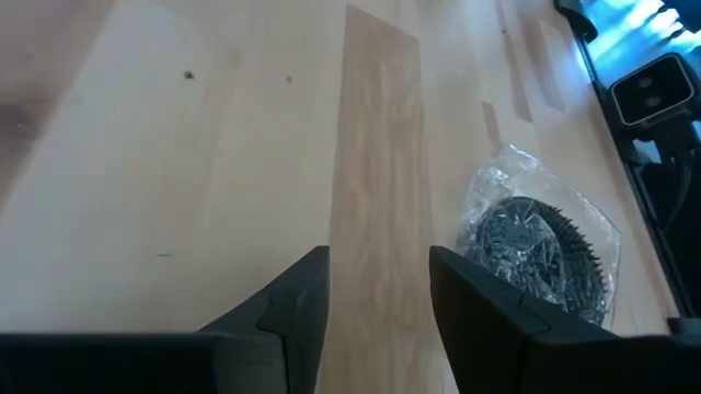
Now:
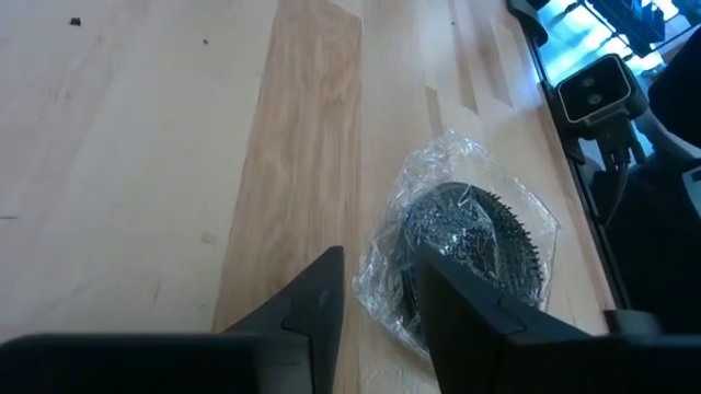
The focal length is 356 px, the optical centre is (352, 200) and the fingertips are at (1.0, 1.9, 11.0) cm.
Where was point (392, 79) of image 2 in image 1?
[451, 96]
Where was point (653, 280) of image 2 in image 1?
out of view
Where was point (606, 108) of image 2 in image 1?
[666, 111]
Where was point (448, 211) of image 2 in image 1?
[515, 228]
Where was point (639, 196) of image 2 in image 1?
[698, 198]
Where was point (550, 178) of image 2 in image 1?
[605, 182]
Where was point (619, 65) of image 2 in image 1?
[680, 64]
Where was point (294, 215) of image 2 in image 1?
[376, 238]
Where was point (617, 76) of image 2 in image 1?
[678, 76]
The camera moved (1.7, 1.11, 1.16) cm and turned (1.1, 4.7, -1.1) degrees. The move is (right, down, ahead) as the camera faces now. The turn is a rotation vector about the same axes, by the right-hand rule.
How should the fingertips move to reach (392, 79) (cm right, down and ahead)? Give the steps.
Same point in image 1: (451, 96)
Lens distortion: small
Corrected for the turn = (451, 96) rotated by (-1.1, -4.7, 1.1) degrees = (422, 107)
Parallax in x = 422 − 392 = 30 px
Pixels from centre = 422 − 352 = 70 px
Depth = (focal length × move right − pixels from centre × move ahead) / parallax = (356 × 1.7 − 70 × 1.16) / 30 = (605.2 − 81.2) / 30 = 524 / 30 = 17.5 cm
Right of the camera = (x − centre x) × depth / focal length = (392 − 352) × 17.5 / 356 = 2.0 cm
Down from the camera = (y − centre y) × depth / focal length = (79 − 200) × 17.5 / 356 = -5.9 cm
Offset = (right, down, depth) − fingertips = (2.0, -5.9, 17.5) − (1.0, 1.9, 11.0) = (1.0, -7.8, 6.5) cm
Is that point where the fingertips would close? no
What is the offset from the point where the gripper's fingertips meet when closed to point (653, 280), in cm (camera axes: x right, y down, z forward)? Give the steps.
Same point in image 1: out of view, so can't triangulate
Depth by eye ≈ 22.5 cm
Right of the camera ≈ 19.3 cm
Down from the camera ≈ 5.2 cm
Offset = (right, down, depth) − fingertips = (19.3, 5.2, 22.5) − (1.0, 1.9, 11.0) = (18.3, 3.3, 11.5) cm
Is that point where the fingertips would close? no
